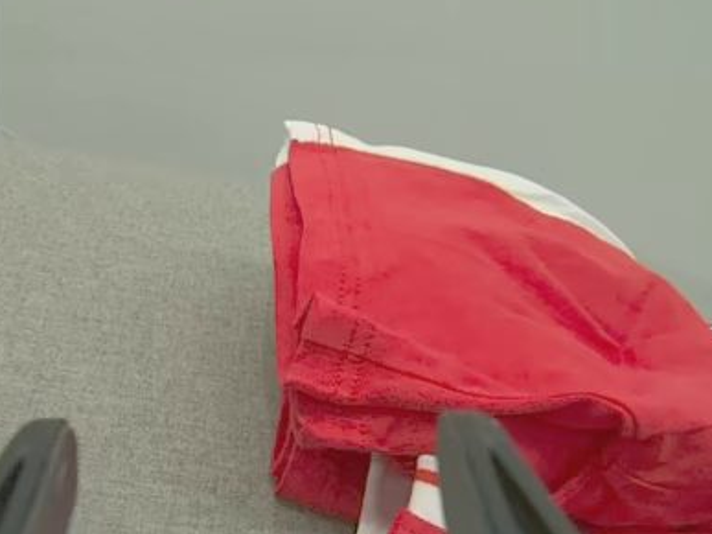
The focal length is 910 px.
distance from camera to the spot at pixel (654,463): 23.8 cm
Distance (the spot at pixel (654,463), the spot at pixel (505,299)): 6.6 cm
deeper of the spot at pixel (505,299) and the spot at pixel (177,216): The spot at pixel (177,216)
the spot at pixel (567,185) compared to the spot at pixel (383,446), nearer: The spot at pixel (383,446)
